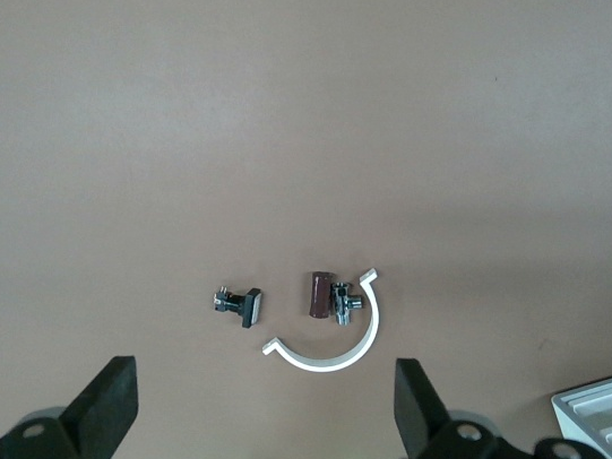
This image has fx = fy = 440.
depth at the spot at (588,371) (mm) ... 652
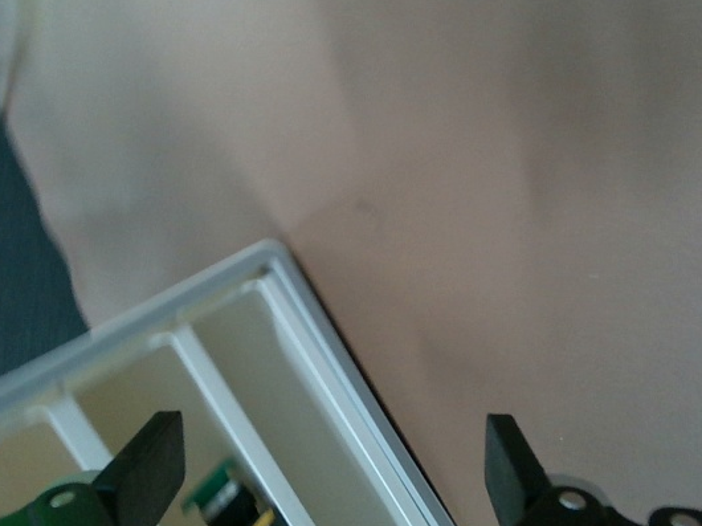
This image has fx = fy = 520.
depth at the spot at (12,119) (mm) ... 558
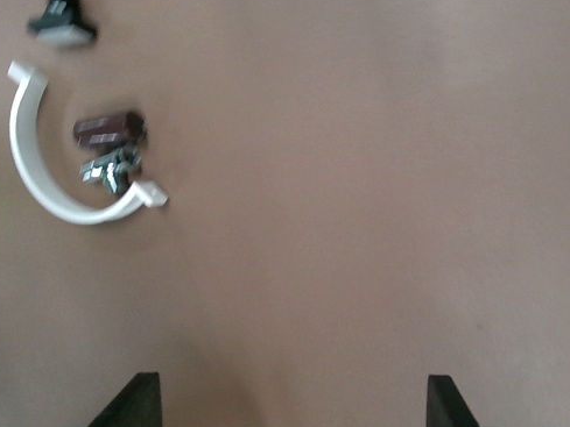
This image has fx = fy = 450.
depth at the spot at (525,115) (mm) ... 321
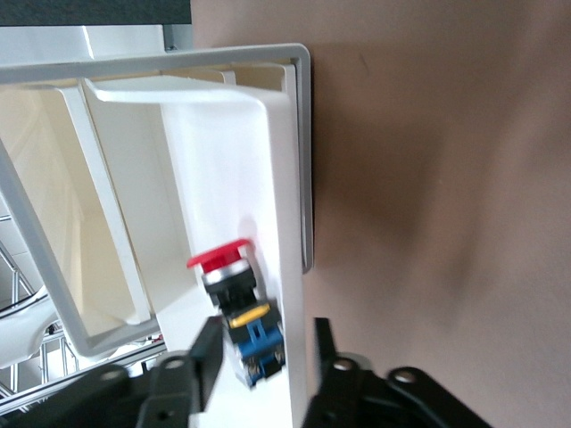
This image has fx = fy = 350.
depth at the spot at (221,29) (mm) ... 556
